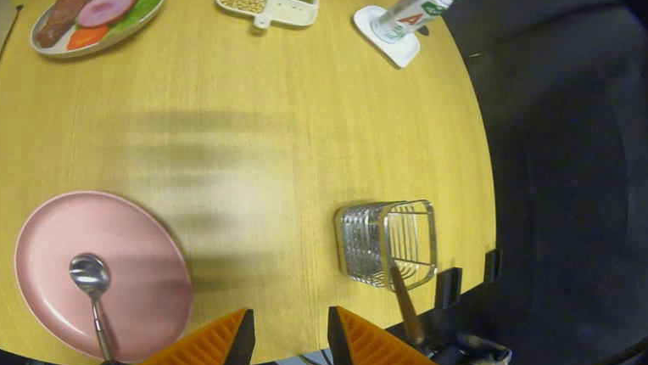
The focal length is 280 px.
Any idea how far the brown-handled utensil at <405, 305> is from the spoon at <92, 287>?
Options: 51 centimeters | 31 centimeters | 19 centimeters | 12 centimeters
31 centimeters
Estimate the distance from the camera to the pink plate at <136, 273>.
Options: 22 centimeters | 38 centimeters | 68 centimeters
22 centimeters
Distance from camera: which is greater, the tabletop at <225, 134> or the brown-handled utensil at <405, 305>?
Options: the tabletop | the brown-handled utensil
the tabletop
Depth reading at the surface at <449, 289>?
Options: 43 centimeters | 23 centimeters | 7 centimeters | 13 centimeters
43 centimeters
Report the depth value at the surface at <142, 234>.
Options: 22 centimeters | 11 centimeters | 5 centimeters | 47 centimeters
22 centimeters
What is the depth value of the spoon at <92, 287>?
Options: 29 centimeters | 19 centimeters
19 centimeters
How far back from the lens is the surface at <250, 10>?
Options: 45 centimeters | 64 centimeters | 32 centimeters | 90 centimeters
32 centimeters
